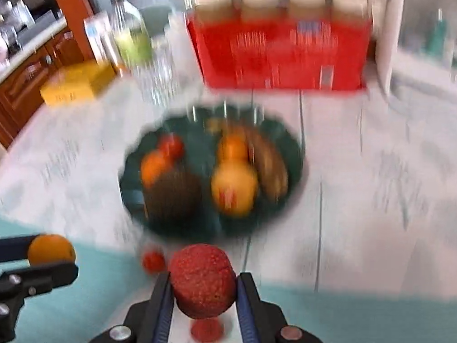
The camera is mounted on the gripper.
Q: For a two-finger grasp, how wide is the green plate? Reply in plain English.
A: The real width of the green plate is roughly 24.2 cm.
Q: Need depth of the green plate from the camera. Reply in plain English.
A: The distance from the camera to the green plate is 32.3 cm.
